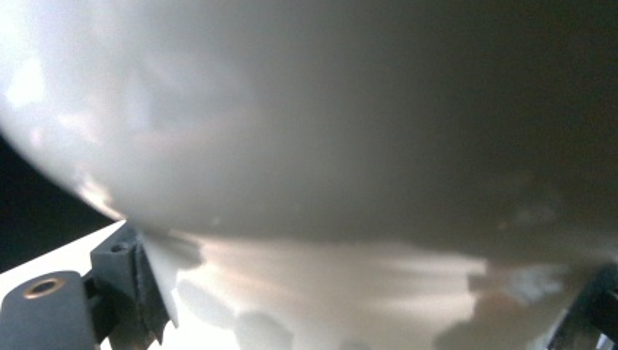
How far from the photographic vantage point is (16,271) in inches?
11.92
